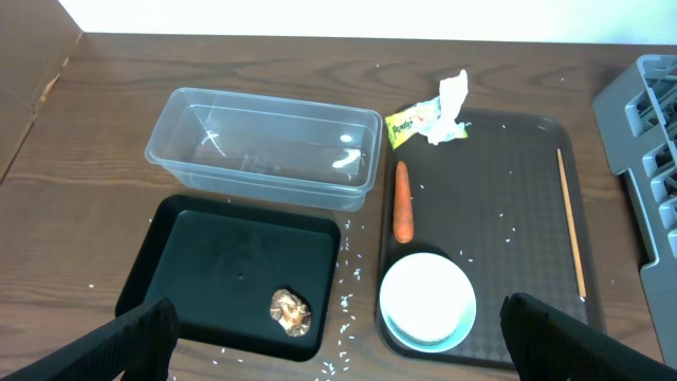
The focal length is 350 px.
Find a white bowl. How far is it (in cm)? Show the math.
Pixel: (426, 297)
Edges: (427, 253), (427, 351)
Size in pixels = 351 - 253 = 98 px
Actual size: about 12.0 cm
Distance = focal length * actual size / size in pixels = 350 * 12.0 / 98 = 42.9 cm
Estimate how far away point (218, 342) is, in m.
0.454
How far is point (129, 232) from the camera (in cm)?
52.3
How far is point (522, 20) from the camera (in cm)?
64.4
